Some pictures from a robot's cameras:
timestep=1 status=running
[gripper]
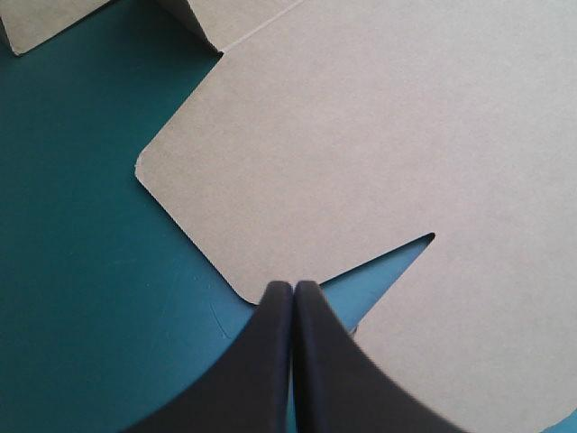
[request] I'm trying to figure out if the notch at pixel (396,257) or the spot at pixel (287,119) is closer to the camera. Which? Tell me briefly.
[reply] The notch at pixel (396,257) is nearer the lens.
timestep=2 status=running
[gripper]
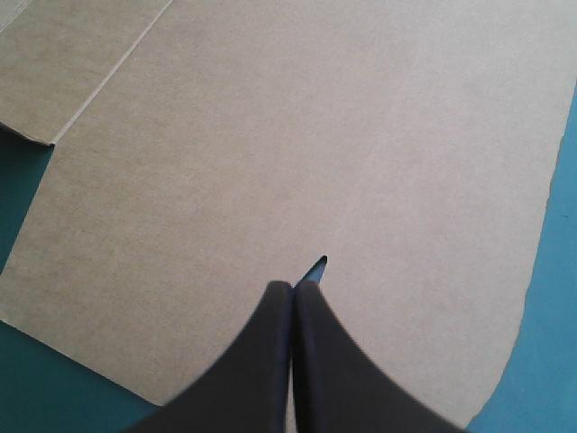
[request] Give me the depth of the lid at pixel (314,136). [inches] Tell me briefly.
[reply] The camera is 10.6 in from the lid at pixel (314,136).
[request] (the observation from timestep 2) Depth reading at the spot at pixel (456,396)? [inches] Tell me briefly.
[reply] The camera is 8.2 in from the spot at pixel (456,396).
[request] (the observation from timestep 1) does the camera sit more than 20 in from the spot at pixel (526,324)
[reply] No
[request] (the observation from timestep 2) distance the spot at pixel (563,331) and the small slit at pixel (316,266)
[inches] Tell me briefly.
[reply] I get 4.9 in.
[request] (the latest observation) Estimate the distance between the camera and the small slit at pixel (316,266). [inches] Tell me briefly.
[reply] The depth is 9.2 in.
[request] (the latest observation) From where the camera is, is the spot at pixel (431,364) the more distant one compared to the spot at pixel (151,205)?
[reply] No
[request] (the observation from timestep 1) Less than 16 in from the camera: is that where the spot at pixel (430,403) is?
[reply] Yes
